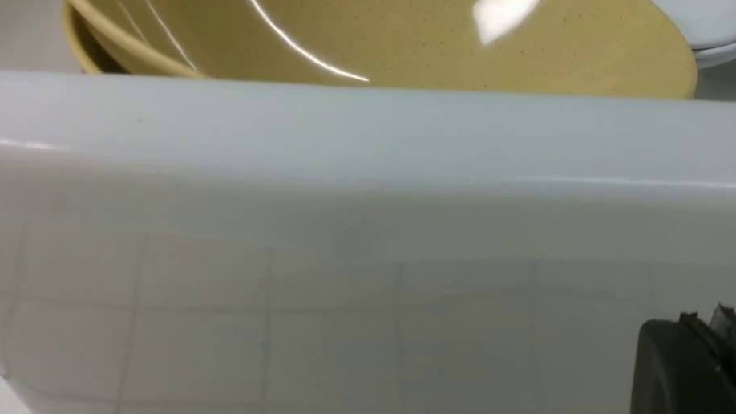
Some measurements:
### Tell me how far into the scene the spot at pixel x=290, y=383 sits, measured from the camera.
20.7 cm.

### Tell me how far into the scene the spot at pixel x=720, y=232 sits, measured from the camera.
12.8 cm.

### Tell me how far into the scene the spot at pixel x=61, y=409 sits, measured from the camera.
22.6 cm.

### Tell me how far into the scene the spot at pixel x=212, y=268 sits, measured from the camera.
16.7 cm.

